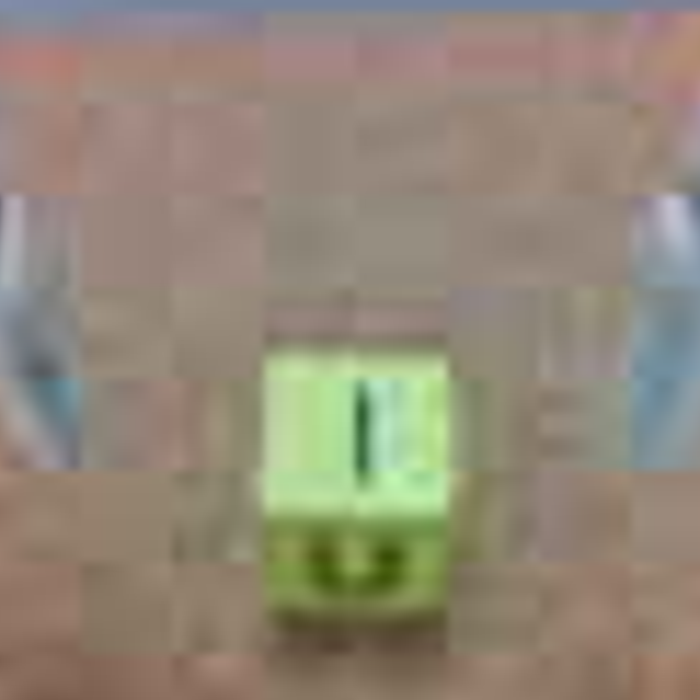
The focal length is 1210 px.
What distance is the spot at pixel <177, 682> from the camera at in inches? 8.7in.
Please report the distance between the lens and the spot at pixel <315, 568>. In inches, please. 8.5in.
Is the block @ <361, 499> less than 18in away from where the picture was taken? Yes.
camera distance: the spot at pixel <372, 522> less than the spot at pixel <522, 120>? Yes.
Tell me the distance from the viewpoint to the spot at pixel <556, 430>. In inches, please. 10.1in.
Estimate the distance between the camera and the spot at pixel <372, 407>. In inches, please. 8.6in.
